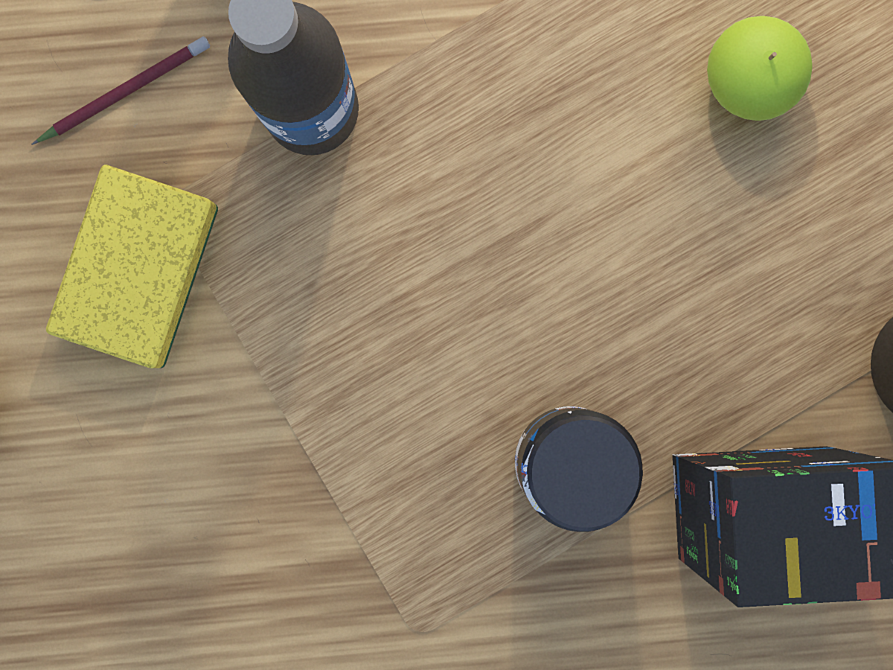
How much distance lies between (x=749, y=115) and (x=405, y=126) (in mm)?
210

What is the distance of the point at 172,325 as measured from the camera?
2.748 feet

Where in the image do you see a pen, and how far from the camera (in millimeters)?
(125,89), 855 millimeters

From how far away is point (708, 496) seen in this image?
2.431 ft

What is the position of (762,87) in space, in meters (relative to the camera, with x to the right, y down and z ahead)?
(0.185, -0.145, 0.808)

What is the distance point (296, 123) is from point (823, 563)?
35.8 centimetres

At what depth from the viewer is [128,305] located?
82.8 cm

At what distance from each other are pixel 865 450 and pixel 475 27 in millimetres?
359

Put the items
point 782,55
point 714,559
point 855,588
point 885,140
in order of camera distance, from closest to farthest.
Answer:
1. point 855,588
2. point 714,559
3. point 782,55
4. point 885,140

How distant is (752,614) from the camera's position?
2.806 feet

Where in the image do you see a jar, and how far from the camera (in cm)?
(578, 468), 75.6 cm

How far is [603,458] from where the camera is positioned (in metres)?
0.756

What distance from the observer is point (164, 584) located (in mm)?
856

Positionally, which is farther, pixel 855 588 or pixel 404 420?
pixel 404 420

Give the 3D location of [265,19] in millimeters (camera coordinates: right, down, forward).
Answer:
(-83, -144, 630)

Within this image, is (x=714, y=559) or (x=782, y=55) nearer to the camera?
(x=714, y=559)

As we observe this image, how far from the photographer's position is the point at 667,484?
85.6cm

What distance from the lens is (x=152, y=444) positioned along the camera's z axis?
858 mm

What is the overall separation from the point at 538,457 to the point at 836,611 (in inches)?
9.43
